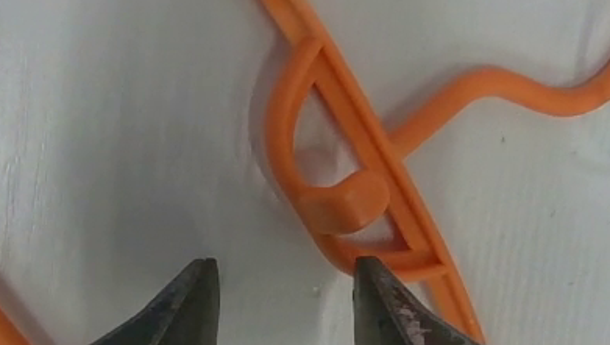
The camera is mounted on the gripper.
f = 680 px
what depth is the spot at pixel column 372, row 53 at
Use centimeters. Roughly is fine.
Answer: 15 centimetres
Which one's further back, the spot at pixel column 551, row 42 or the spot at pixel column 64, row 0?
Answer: The spot at pixel column 551, row 42
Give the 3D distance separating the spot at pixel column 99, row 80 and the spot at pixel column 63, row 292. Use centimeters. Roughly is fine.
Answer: 5 centimetres
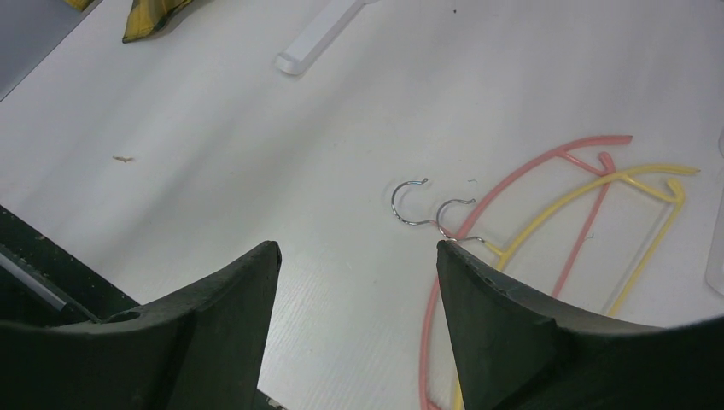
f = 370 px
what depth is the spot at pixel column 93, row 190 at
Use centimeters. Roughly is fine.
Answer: 45 centimetres
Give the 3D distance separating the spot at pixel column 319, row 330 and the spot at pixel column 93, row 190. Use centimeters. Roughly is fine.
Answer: 33 centimetres
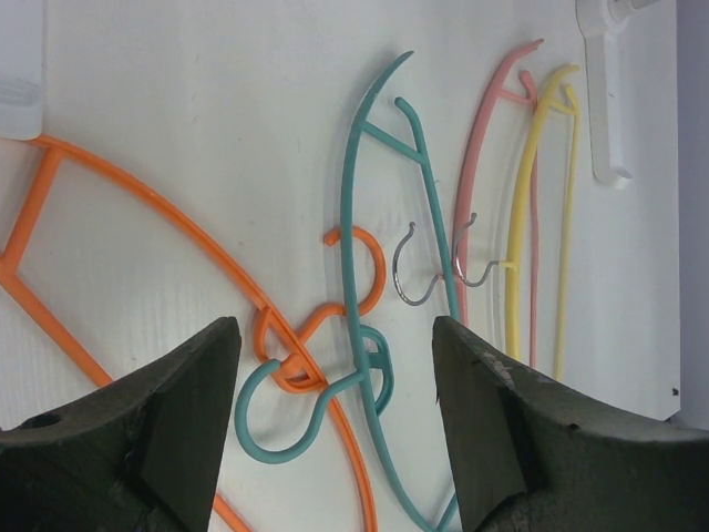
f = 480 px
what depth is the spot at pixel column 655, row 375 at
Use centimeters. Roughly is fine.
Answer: 63 centimetres
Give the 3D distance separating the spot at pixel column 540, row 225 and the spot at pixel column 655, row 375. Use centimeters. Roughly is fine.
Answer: 33 centimetres
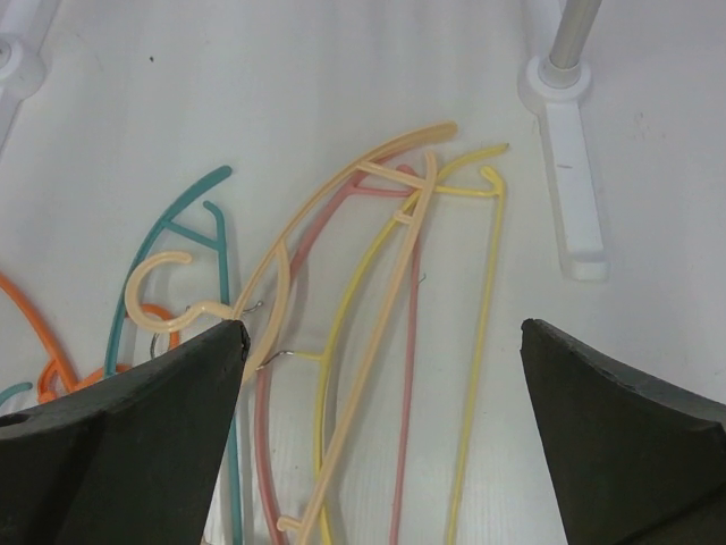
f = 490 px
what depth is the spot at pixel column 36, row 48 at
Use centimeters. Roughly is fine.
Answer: 49 centimetres
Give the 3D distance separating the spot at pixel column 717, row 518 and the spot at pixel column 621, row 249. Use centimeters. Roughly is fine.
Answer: 38 centimetres
